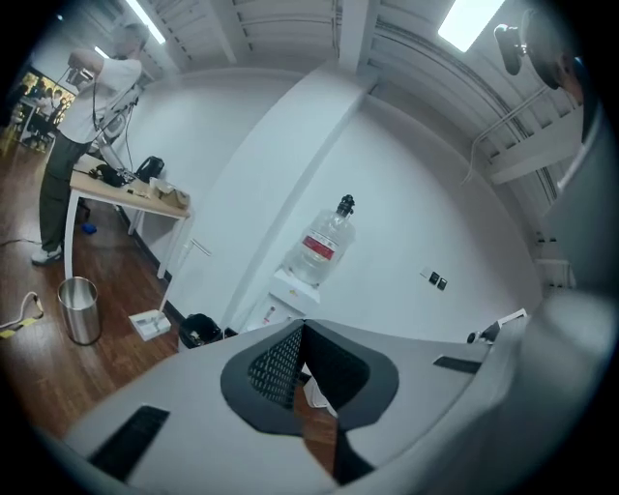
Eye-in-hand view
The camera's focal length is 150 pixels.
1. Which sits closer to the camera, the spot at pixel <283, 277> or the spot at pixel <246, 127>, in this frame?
spot at pixel <283, 277>
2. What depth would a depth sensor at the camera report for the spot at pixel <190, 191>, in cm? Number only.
117.3
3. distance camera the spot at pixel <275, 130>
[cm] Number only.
88.0
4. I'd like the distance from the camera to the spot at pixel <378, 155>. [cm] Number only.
109.3
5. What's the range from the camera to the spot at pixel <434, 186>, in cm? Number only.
106.5
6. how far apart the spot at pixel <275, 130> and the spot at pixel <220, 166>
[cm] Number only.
65.3
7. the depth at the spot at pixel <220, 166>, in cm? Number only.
115.7
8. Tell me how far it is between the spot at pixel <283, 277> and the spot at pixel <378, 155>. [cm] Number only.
126.1
